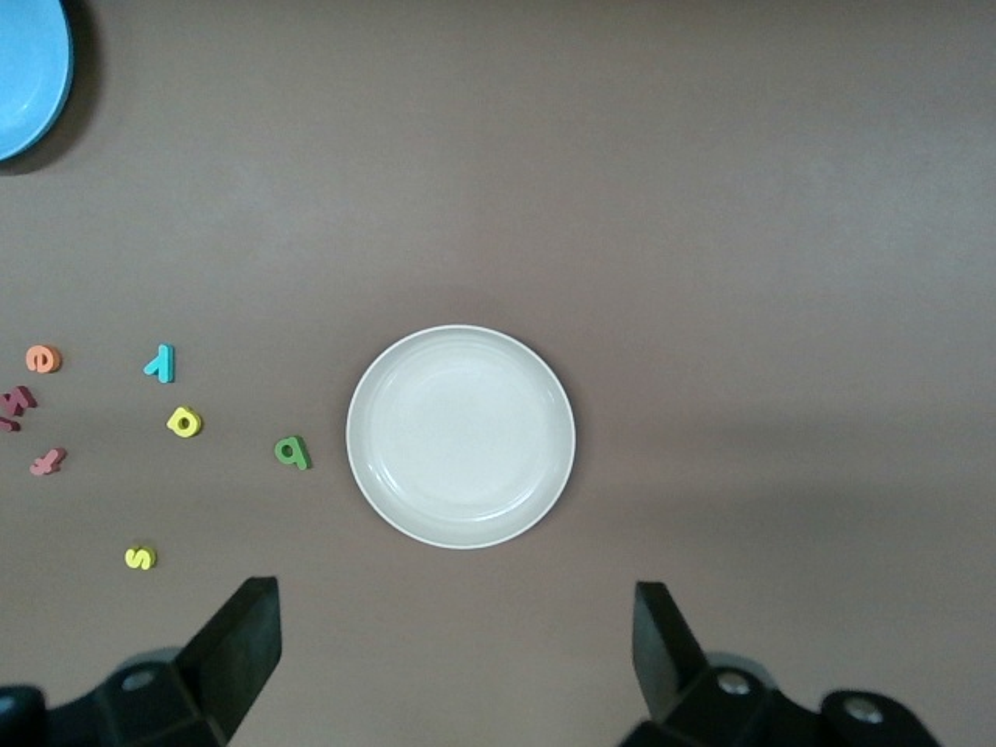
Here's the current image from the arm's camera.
[request] Work out how far the gripper fingertips are from the beige plate @ (462, 438). In mm, please. Tell me briefly.
[reply] 378mm, roughly.
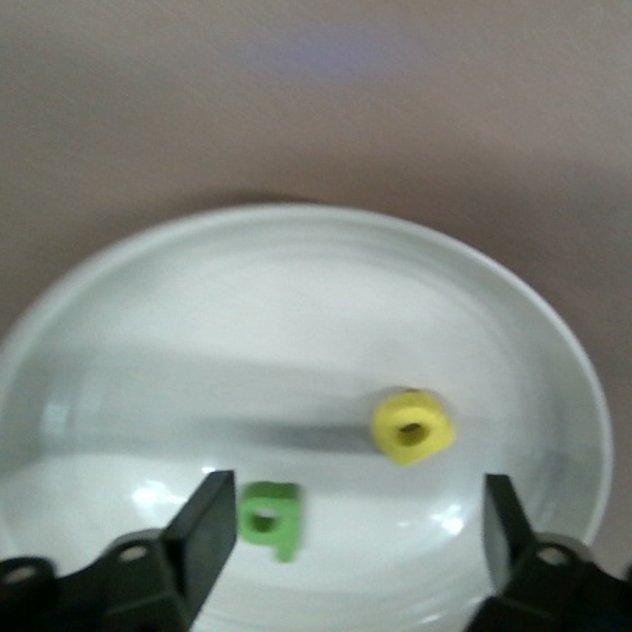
[request] Work out how far the gripper fingertips are from the beige plate @ (550, 341). In mm, please. Tell me briefly.
[reply] 74mm, roughly.
